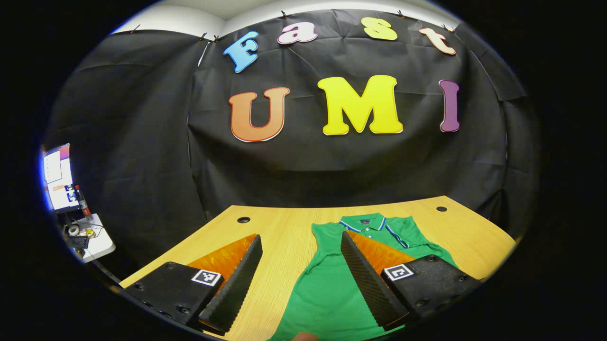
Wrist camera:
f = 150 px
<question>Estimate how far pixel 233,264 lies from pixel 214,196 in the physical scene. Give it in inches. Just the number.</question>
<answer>29.9</answer>
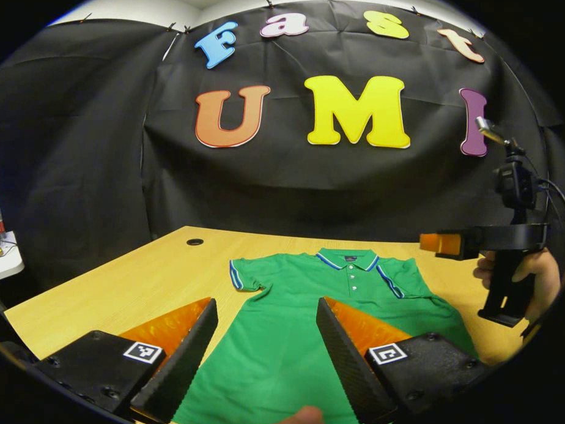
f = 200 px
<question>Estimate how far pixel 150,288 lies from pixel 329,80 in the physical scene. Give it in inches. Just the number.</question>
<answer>32.7</answer>
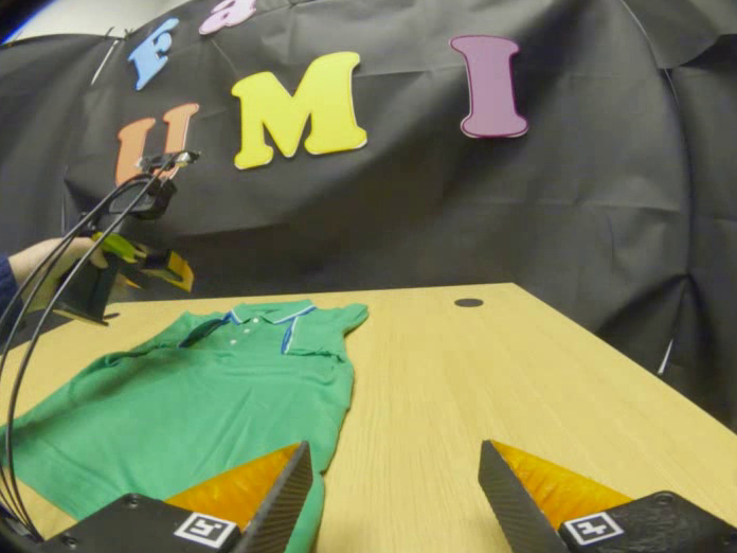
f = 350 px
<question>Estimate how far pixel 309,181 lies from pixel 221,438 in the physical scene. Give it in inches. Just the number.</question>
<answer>25.5</answer>
